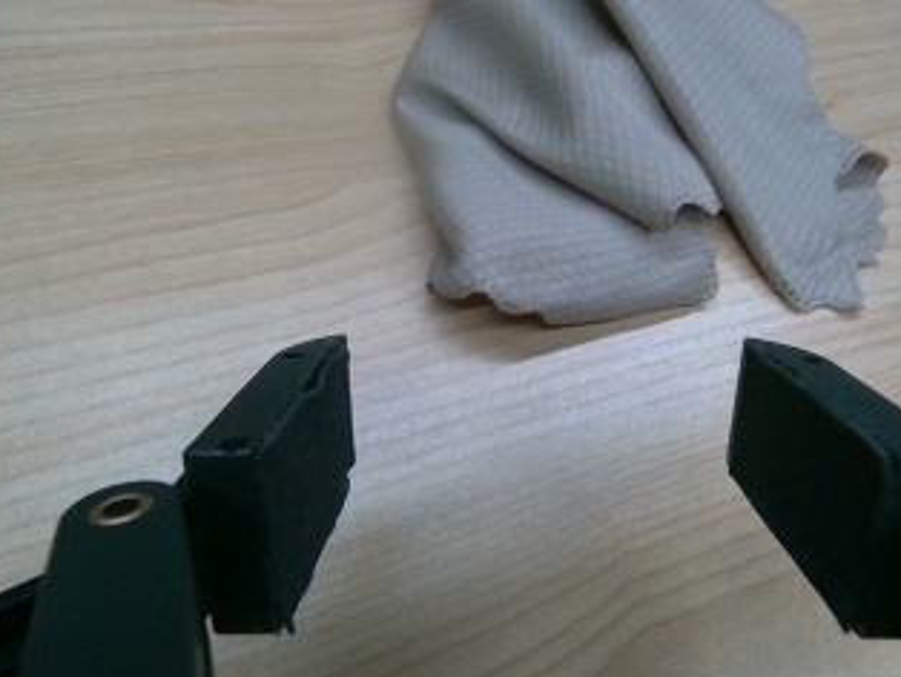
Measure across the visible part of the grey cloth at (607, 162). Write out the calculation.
True size ≈ 13.1 cm
Opposite edges: (417, 162), (885, 162)
Apparent size = 885 - 417 = 468 px
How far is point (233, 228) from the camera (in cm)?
15.3
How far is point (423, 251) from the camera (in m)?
0.154
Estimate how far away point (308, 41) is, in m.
0.193
